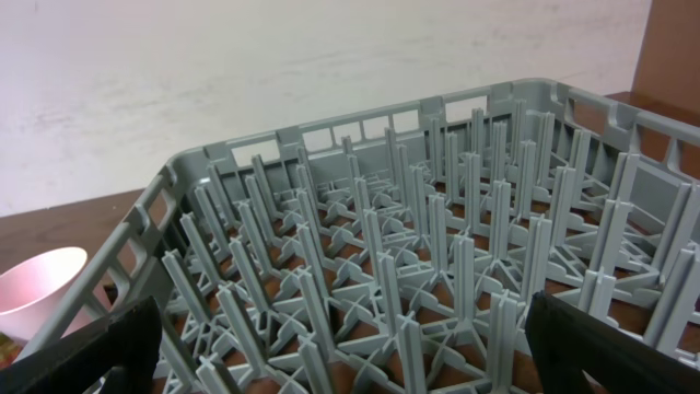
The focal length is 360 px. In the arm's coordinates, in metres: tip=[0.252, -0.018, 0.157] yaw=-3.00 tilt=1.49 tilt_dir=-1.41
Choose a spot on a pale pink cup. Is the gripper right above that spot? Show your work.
Pale pink cup: pixel (35, 284)
Going straight down, the gripper lands: below the image
Error right in the image ≈ -0.300 m
Error up in the image ≈ 0.164 m
Image right, in the arm's axes = (cos(yaw), sin(yaw)) = (cos(-3.00), sin(-3.00)) = (-0.990, -0.141)
Image up, in the arm's axes = (-sin(yaw), cos(yaw)) = (0.141, -0.990)
Move = error right × image right + error up × image up = -0.300 × (-0.990, -0.141) + 0.164 × (0.141, -0.990) = (0.320, -0.120) m
Target = tip + move = (0.252, -0.018) + (0.320, -0.120) = (0.572, -0.138) m
Length of the move = √(0.320² + (-0.120)²) = 0.342 m
Lined up (within 0.02 m)? 0.342 ≥ 0.02, so no
